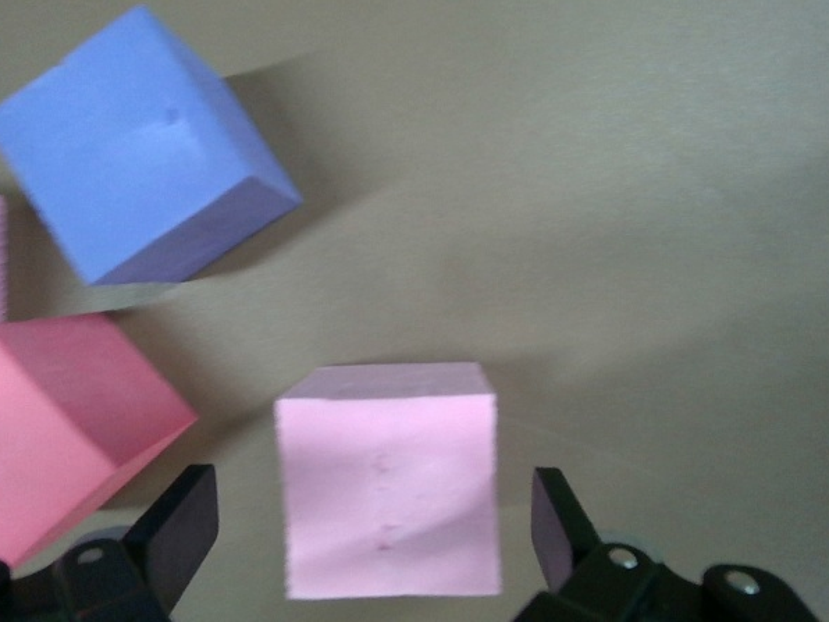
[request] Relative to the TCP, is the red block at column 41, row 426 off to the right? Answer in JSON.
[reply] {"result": false}
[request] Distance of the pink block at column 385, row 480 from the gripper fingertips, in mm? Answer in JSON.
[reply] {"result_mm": 14}
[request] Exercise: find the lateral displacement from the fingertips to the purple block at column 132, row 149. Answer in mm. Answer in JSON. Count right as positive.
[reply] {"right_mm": -70}
